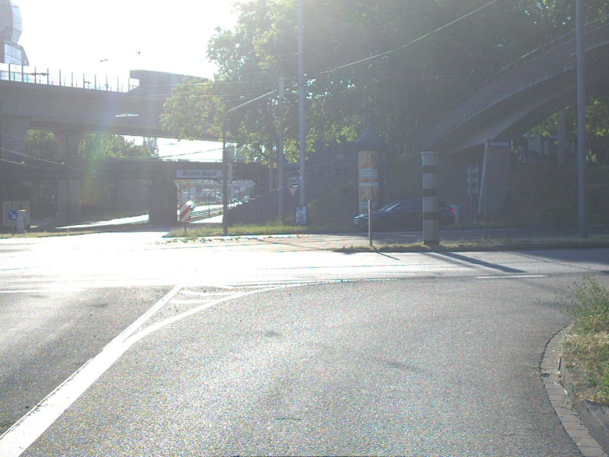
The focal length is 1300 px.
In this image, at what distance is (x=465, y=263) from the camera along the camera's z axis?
1109 inches

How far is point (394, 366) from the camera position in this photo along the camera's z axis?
11.8 meters

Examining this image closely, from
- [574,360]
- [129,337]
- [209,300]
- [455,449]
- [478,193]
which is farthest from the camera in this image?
[478,193]

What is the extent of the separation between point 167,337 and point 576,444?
6.62 meters

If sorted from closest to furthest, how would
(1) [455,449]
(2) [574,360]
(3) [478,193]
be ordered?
(1) [455,449]
(2) [574,360]
(3) [478,193]

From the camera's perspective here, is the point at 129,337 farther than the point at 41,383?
Yes

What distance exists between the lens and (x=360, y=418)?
29.8ft

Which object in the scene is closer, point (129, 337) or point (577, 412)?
point (577, 412)

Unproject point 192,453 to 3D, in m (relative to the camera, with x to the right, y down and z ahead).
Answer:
(-0.67, 1.33, 7.80)

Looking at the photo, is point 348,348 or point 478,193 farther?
point 478,193

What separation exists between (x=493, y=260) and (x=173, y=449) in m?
21.7

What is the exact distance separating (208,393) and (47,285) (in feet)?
40.2

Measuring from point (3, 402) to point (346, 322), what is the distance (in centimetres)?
672

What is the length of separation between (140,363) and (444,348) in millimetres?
3198

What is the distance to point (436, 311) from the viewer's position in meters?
17.2

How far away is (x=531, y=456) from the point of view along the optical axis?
782 cm

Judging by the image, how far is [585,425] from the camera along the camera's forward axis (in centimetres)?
889

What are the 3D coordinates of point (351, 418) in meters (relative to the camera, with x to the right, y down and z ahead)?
(0.32, 1.30, 8.98)

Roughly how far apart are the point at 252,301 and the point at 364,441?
34.7ft

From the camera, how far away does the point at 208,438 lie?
27.2 ft

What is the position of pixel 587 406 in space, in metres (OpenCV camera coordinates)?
(2.00, 1.25, 9.24)

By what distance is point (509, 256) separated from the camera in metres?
30.5

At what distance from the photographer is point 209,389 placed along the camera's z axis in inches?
410
